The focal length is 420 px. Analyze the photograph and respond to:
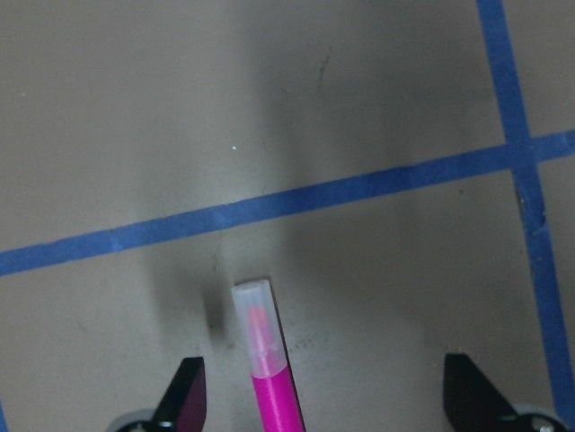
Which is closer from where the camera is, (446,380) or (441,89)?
(446,380)

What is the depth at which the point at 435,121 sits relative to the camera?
0.170 meters

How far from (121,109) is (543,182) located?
0.176 metres

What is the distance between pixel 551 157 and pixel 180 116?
15.3cm

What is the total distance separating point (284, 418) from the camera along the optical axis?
7.04 inches

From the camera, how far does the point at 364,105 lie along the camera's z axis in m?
0.170

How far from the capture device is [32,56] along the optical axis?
0.566 ft

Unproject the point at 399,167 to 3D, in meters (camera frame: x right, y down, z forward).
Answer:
(0.043, -0.019, 0.173)

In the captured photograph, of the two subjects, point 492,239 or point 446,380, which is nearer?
point 446,380

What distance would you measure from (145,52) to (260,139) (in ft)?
0.192

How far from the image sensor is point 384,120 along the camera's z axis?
6.72 inches

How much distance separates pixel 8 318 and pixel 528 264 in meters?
0.228

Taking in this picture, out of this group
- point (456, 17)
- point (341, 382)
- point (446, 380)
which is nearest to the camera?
point (446, 380)

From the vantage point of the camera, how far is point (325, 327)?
182 mm

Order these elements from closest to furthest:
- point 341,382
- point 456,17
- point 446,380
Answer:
1. point 446,380
2. point 456,17
3. point 341,382

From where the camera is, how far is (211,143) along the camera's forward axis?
0.574 feet

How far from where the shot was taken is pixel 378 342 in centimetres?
18.2

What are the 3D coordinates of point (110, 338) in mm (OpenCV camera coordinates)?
(-82, 55, 188)

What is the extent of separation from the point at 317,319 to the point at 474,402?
0.078 meters

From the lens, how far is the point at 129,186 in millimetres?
178

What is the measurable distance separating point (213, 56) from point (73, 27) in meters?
0.059

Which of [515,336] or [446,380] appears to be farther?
[515,336]

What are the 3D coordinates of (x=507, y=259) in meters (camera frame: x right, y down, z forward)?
(0.089, 0.019, 0.175)
